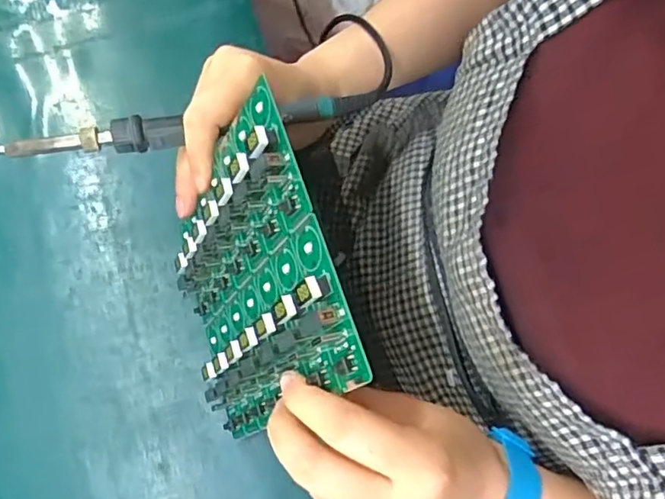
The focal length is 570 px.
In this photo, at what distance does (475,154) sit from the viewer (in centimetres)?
27.8

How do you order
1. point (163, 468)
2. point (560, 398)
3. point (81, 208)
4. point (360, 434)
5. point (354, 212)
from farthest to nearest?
point (354, 212), point (81, 208), point (163, 468), point (560, 398), point (360, 434)

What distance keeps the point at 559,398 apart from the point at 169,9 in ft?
1.16

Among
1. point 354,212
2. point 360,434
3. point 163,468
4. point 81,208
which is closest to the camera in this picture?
point 360,434

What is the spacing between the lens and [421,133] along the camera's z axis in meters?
0.45

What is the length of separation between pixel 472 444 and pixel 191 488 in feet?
0.56

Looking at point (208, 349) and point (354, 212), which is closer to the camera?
point (208, 349)

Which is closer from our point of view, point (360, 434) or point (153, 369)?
point (360, 434)

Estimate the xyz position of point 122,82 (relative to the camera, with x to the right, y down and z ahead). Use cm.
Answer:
(-14.6, -11.6, 38.7)

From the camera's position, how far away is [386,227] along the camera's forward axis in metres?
0.42

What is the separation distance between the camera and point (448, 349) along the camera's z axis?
1.201 ft

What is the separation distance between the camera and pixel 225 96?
29.0cm

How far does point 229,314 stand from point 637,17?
0.23m

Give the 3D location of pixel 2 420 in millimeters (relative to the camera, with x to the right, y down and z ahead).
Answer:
(-195, 101, 326)

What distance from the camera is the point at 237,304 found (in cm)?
29.3

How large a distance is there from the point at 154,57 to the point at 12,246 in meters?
0.16

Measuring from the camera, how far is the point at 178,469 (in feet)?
1.07

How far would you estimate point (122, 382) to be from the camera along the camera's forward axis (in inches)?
13.25

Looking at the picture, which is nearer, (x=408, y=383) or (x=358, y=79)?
(x=358, y=79)

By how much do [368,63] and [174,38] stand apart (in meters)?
0.14

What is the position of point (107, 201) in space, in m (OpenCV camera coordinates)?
(-0.148, -0.031, 0.364)

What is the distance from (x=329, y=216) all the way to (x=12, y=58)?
255 mm

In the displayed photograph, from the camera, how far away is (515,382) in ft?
0.87
